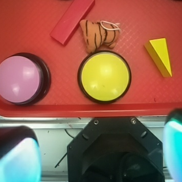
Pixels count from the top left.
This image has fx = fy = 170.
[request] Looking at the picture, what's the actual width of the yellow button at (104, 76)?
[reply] Around 79 mm across.
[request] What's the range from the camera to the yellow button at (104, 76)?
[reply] Estimated at 247 mm.
